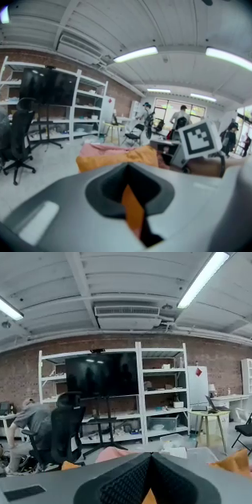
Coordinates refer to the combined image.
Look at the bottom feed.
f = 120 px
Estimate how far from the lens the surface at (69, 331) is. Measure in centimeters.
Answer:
about 287.6 cm
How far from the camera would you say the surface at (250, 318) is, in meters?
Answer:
about 1.934 m
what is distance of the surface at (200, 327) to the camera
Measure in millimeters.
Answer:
about 3051 mm
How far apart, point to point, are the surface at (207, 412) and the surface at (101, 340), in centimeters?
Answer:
about 274.0 cm
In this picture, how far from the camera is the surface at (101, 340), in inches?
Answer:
about 118.5 in
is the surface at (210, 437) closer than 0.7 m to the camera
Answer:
no
